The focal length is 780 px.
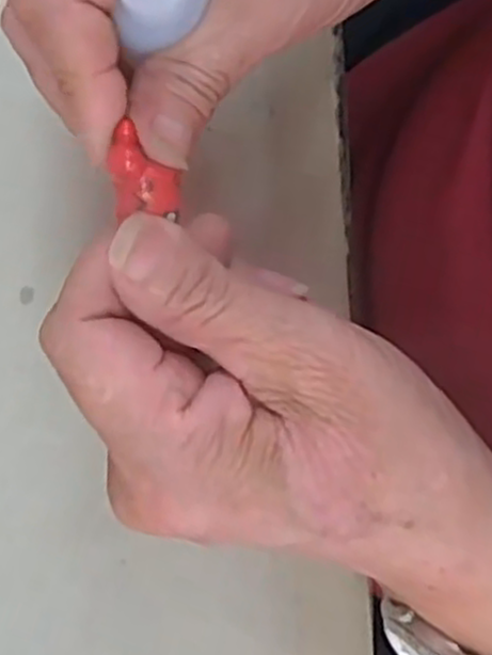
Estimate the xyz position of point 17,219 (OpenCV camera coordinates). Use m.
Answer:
(-0.082, -0.038, 0.272)

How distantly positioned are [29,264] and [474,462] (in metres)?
0.156

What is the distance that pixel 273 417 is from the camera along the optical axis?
18.2cm

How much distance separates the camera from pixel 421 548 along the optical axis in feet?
0.650

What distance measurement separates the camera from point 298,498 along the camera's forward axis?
0.183 meters

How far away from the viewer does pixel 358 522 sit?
189 mm

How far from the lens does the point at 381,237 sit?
11.91 inches

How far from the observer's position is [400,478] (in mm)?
187

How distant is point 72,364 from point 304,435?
53 mm

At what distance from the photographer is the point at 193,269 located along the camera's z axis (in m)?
0.183

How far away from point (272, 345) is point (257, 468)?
1.03 inches

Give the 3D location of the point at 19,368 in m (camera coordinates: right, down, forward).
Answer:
(-0.079, 0.014, 0.275)

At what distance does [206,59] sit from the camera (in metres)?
0.180

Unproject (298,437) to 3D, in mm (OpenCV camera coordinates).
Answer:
(10, 22, 180)

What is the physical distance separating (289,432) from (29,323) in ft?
0.423

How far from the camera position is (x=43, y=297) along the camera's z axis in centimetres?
27.5
